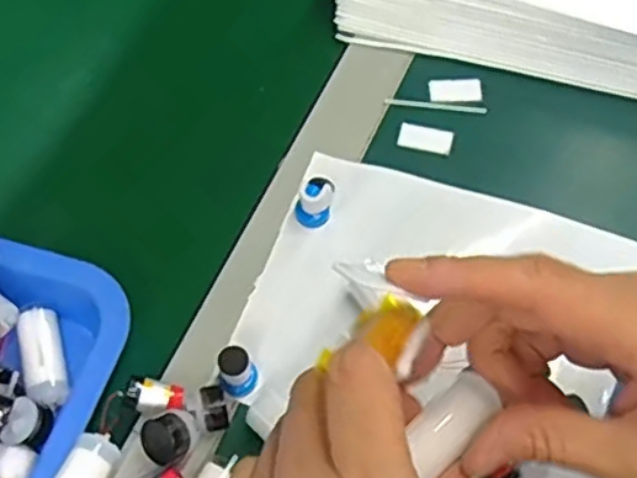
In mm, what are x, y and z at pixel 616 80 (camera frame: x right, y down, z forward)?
(173, -92, 444)

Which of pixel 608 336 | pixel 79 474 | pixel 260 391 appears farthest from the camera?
pixel 260 391

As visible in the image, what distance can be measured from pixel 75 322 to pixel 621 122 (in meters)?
0.327

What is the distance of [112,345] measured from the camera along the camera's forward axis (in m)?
0.358

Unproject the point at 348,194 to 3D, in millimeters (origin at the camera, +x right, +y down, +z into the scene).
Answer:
(16, -25, 420)

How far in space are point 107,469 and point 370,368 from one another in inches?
6.50

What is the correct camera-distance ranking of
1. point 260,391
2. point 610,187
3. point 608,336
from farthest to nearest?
point 610,187
point 260,391
point 608,336

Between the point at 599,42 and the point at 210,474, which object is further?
the point at 599,42

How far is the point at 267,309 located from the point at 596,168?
20.3 cm

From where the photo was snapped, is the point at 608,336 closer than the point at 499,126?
Yes

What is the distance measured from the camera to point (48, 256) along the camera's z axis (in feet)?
1.253

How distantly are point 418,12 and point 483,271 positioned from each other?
0.275 metres

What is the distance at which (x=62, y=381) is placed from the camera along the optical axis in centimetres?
36.1

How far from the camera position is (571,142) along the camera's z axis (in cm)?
43.7

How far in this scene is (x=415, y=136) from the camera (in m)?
0.439

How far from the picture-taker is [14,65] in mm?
519

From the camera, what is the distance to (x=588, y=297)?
225mm

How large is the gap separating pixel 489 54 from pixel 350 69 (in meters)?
0.085

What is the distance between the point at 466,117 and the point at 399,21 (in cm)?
7.6

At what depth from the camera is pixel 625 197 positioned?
41.9 cm

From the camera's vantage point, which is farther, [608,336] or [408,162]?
[408,162]

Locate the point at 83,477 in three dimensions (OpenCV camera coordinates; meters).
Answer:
(-0.100, 0.101, 0.316)

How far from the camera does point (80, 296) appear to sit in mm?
374
